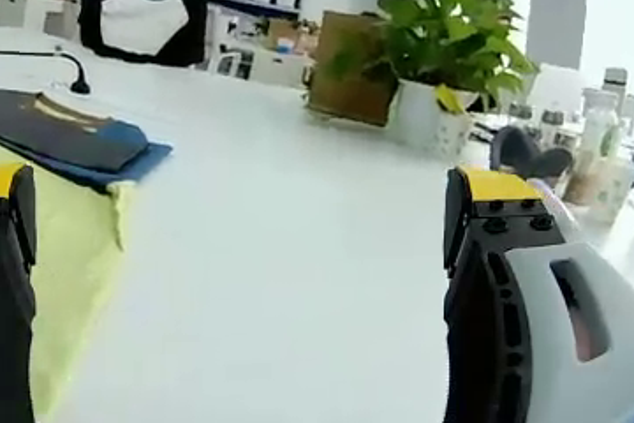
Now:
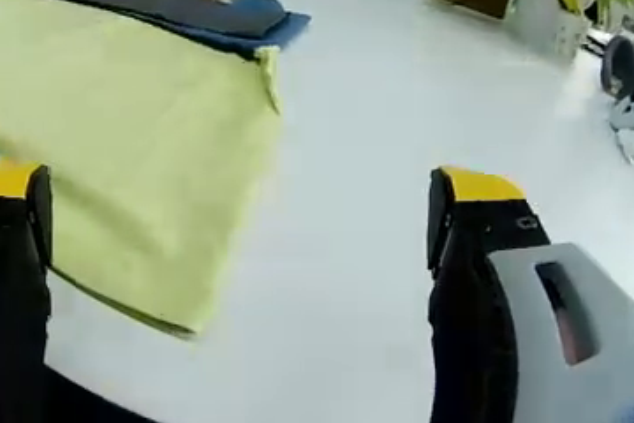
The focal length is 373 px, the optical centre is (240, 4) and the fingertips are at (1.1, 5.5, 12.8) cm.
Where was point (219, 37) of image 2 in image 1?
[76, 170]
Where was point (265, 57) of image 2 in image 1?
[116, 192]
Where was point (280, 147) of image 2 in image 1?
[120, 284]
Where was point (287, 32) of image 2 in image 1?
[145, 164]
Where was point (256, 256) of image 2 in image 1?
[91, 380]
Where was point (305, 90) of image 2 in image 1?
[155, 225]
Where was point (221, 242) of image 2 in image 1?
[59, 365]
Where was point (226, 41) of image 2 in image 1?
[82, 174]
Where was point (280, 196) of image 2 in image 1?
[117, 327]
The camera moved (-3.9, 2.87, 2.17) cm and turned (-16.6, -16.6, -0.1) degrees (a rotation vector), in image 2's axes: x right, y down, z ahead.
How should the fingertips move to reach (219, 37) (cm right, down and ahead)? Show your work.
Same point in image 1: (76, 170)
Lens distortion: too large to triangulate
Depth ~ 34.7 cm
Right of the camera = (x - centre x) * depth / focal length = (219 - 240) * 34.7 / 373 = -2.0 cm
Down from the camera = (y - centre y) * depth / focal length = (37 - 4) * 34.7 / 373 = 3.1 cm
Offset = (right, down, depth) - fingertips = (-2.0, 3.1, 34.7) - (1.1, 5.5, 12.8) = (-3.1, -2.4, 21.9) cm
Between the fingers? no
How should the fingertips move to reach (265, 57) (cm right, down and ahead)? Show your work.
Same point in image 1: (116, 192)
Lens distortion: too large to triangulate
Depth ~ 31.8 cm
Right of the camera = (x - centre x) * depth / focal length = (265 - 240) * 31.8 / 373 = 2.1 cm
Down from the camera = (y - centre y) * depth / focal length = (57 - 4) * 31.8 / 373 = 4.5 cm
Offset = (right, down, depth) - fingertips = (2.1, 4.5, 31.8) - (1.1, 5.5, 12.8) = (1.0, -1.0, 19.0) cm
Between the fingers? no
